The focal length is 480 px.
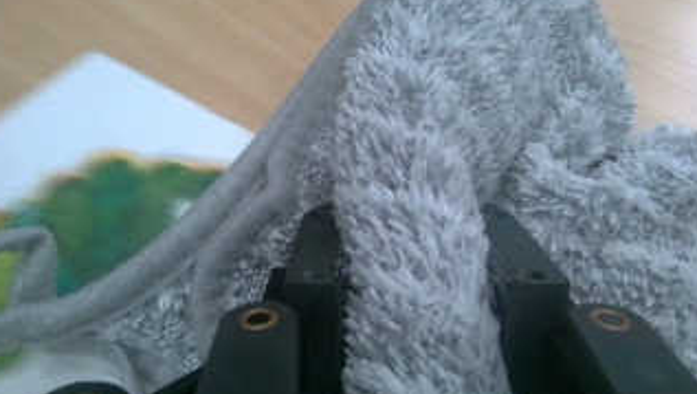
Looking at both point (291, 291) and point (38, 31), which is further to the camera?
point (38, 31)

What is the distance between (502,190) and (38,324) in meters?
0.10

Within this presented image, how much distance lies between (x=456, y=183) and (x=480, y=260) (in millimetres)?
15

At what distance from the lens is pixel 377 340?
7.4cm

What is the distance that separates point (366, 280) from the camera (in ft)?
0.26

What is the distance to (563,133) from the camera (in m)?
0.11

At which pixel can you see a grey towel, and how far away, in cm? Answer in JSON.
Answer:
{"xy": [493, 117], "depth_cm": 10.1}

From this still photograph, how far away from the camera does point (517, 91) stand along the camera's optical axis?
106 millimetres

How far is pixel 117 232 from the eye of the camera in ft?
0.40

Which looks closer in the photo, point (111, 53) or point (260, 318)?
point (260, 318)

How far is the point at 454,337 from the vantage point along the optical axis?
0.239 feet

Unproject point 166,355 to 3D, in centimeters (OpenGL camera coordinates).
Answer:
(-3.7, -3.2, -9.6)

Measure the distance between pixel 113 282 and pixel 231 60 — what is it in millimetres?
111

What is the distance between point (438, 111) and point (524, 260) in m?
0.03

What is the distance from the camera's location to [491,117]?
0.10 metres

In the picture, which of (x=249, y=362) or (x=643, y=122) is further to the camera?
(x=643, y=122)

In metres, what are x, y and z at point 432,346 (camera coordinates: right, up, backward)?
(0.013, -0.023, -0.072)

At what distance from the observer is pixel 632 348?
6.0 centimetres
